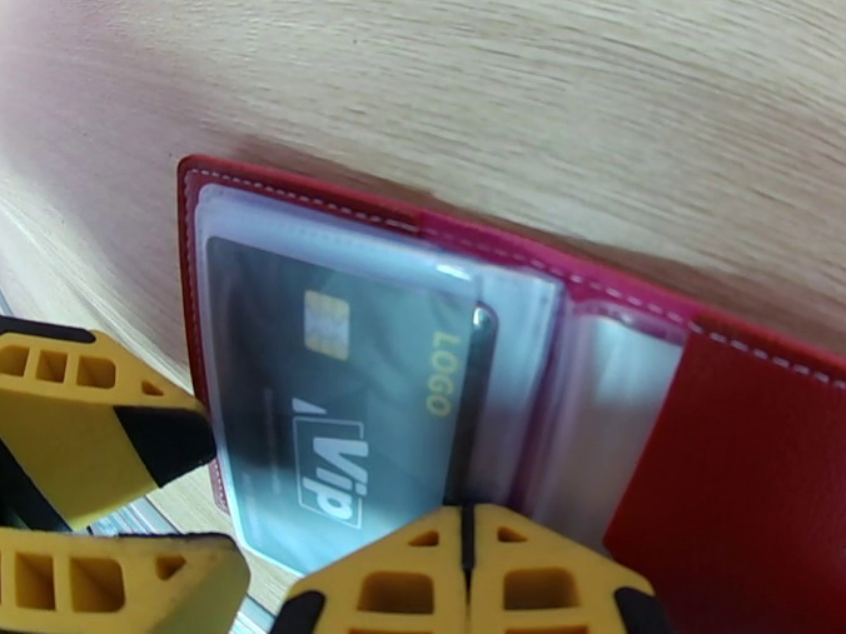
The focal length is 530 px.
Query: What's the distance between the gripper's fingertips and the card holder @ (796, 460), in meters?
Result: roughly 0.058m
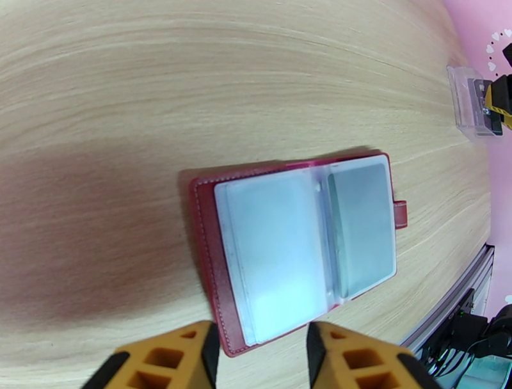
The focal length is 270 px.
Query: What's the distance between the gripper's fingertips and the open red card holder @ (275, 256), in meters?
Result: roughly 0.058m
